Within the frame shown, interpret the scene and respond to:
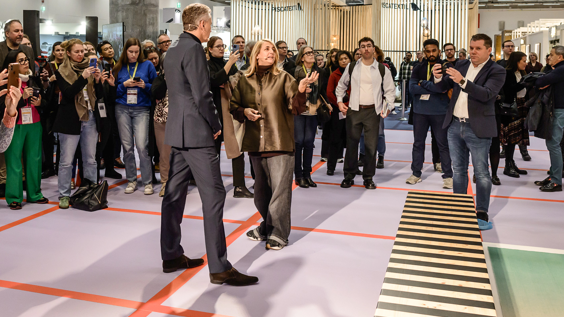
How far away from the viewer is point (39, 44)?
48.7ft

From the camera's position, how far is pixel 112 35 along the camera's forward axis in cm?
903

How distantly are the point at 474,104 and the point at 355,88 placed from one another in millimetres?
1885

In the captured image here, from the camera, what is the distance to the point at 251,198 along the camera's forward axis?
19.3 feet

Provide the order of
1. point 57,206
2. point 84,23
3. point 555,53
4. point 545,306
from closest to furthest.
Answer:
point 545,306, point 57,206, point 555,53, point 84,23

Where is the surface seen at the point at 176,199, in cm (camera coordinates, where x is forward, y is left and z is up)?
(363, 67, -26)

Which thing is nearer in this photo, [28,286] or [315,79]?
[28,286]

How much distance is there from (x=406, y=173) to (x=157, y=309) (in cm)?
484

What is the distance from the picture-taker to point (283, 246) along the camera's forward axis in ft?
13.8

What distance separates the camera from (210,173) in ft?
11.3

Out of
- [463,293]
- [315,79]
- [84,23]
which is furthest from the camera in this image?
[84,23]

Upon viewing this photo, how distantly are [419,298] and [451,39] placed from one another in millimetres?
11042

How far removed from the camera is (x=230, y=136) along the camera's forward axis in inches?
172

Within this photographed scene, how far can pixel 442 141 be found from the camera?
6.50m

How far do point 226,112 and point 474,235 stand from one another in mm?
2072

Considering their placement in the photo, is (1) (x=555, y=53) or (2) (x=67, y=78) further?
(1) (x=555, y=53)

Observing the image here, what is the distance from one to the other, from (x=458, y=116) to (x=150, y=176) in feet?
10.1

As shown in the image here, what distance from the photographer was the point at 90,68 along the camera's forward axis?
5216 mm

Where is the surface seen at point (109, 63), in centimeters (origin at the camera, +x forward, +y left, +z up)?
(639, 193, 107)

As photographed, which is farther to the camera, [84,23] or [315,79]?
[84,23]

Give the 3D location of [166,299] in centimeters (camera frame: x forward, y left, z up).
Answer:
(324, 65, -79)

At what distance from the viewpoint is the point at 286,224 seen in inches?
166

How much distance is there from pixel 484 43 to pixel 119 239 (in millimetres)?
3288
